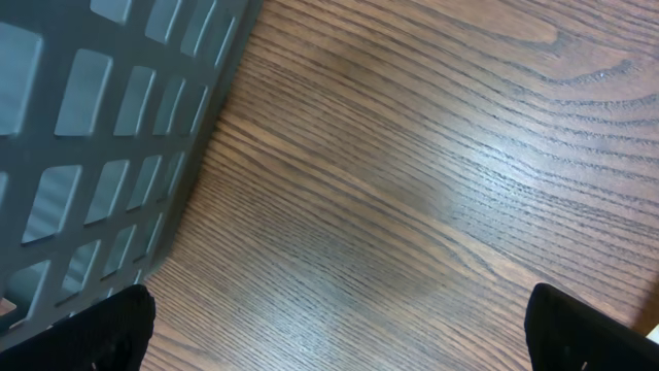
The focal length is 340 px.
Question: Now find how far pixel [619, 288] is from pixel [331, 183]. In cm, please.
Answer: 18 cm

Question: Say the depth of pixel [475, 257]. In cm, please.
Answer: 20 cm

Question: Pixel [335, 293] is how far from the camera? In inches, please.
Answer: 9 in

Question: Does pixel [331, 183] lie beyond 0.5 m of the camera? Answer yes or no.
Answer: no

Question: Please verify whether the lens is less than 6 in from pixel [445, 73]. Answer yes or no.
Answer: no

